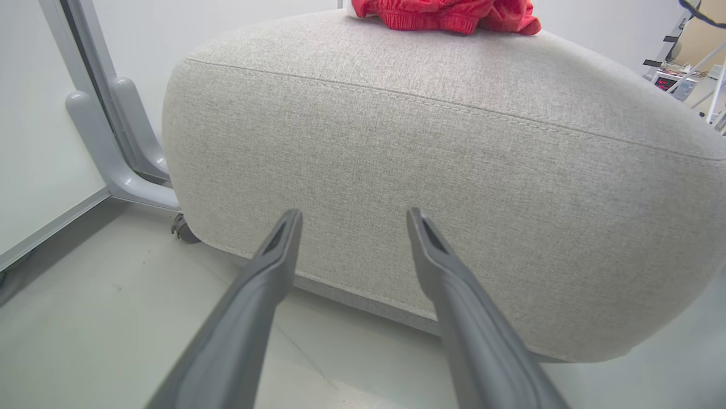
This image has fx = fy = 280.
Give the range difference of the point at x=625, y=385 relative to the point at x=663, y=124. (in metres) ~0.165 m
Give the range difference of the point at x=164, y=217 relative to the point at x=163, y=309. (in metres) ~0.137 m
Give the range difference of the point at x=299, y=329 relative to the point at x=243, y=313. (in metres) ~0.334 m
From the camera's point of view, is the point at x=168, y=342 more than 0.69 m away? True or false? False
Between the point at x=625, y=385 and the point at x=299, y=329, how far is it? (in metres) ~0.462 m
What is the true 3D distance from the point at x=243, y=313 to the point at x=163, y=309? (in metres) ~0.449 m
Let me check the distance from the point at x=168, y=342 to the point at x=164, y=217. (in metres) ~0.265 m
